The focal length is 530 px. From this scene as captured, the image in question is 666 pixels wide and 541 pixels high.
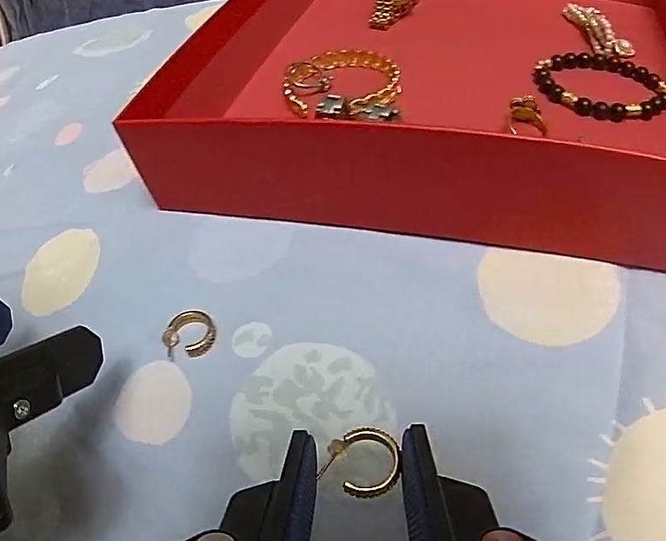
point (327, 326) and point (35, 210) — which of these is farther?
point (35, 210)

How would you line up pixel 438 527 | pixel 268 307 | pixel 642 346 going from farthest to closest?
pixel 268 307 → pixel 642 346 → pixel 438 527

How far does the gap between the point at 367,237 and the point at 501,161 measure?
6.1 cm

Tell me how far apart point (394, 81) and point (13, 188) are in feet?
0.72

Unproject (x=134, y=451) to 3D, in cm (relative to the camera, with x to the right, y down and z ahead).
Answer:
(-6.5, 5.7, 15.7)

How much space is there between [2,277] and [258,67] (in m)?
0.18

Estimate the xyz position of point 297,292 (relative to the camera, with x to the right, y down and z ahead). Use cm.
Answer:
(-1.3, 0.7, 18.5)

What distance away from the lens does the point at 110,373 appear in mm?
177

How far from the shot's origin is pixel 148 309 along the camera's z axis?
19.3 centimetres

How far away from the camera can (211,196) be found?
0.21 metres

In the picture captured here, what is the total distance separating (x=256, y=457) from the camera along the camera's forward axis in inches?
5.90

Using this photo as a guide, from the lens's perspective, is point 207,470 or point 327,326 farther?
point 327,326

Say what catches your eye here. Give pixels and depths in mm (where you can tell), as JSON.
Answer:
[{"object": "counter", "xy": [527, 368], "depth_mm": 153}, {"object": "gold hoop earring", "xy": [368, 466]}]

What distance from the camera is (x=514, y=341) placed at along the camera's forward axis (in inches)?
6.25

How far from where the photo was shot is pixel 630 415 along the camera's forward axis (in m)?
0.14

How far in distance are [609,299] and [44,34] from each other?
53.6cm

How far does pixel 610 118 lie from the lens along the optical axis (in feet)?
0.70

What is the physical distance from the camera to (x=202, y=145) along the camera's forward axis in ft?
0.61
